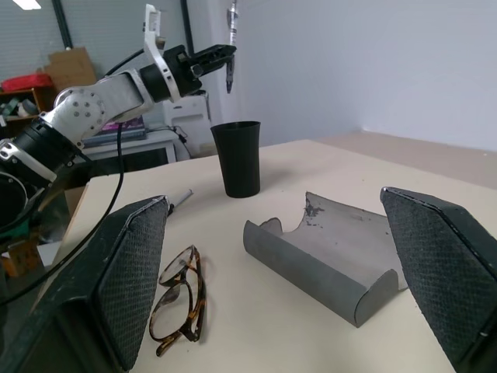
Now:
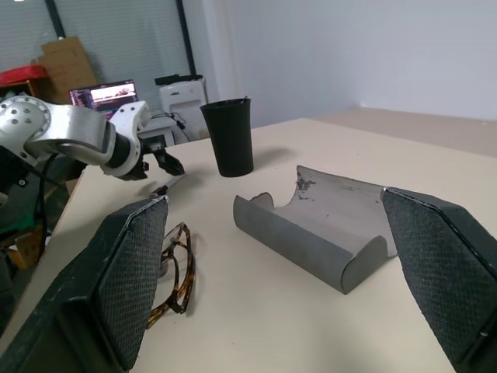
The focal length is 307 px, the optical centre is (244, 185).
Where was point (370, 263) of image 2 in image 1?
[382, 297]
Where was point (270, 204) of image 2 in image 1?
[279, 229]
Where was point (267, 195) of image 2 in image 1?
[276, 220]
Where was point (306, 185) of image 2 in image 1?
[314, 211]
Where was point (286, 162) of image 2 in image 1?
[291, 185]
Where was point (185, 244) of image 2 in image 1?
[194, 267]
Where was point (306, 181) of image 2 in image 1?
[314, 208]
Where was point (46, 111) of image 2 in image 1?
moved
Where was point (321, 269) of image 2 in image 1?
[334, 300]
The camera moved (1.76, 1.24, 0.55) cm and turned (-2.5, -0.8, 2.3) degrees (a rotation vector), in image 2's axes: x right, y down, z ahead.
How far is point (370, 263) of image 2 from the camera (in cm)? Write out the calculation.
In image 1: (382, 297)
Lens distortion: small
Corrected for the turn = (382, 297) rotated by (2.5, 0.8, -2.3) degrees = (389, 277)
Shift in x = 389 - 370 = 19 px
Pixels from centre = 389 - 244 = 145 px
Depth = (focal length × move right - pixels from centre × move ahead) / shift = (307 × 1.76 - 145 × 0.55) / 19 = (540.32 - 79.75) / 19 = 460.57 / 19 = 24.2 cm
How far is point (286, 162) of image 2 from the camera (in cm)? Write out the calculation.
In image 1: (291, 185)
Lens distortion: small
Corrected for the turn = (291, 185) rotated by (2.5, 0.8, -2.3) degrees = (295, 170)
Shift in x = 295 - 286 = 9 px, too small to triangulate
Depth by eye ≈ 52.7 cm
